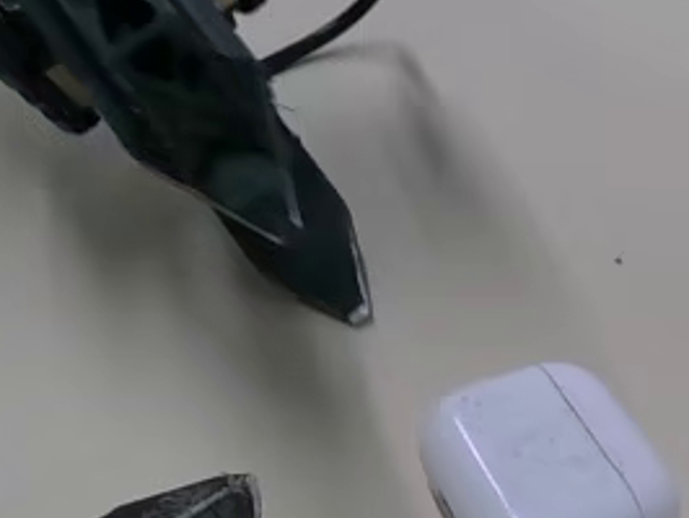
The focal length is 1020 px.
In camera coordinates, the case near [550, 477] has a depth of 207 millimetres.
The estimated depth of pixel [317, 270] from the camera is 272 millimetres.
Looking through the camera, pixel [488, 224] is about 297 millimetres away.
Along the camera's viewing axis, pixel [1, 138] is 338 millimetres out.
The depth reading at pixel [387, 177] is 317 millimetres.
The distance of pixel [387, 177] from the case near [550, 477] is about 133 millimetres.
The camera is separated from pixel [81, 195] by 313 millimetres.
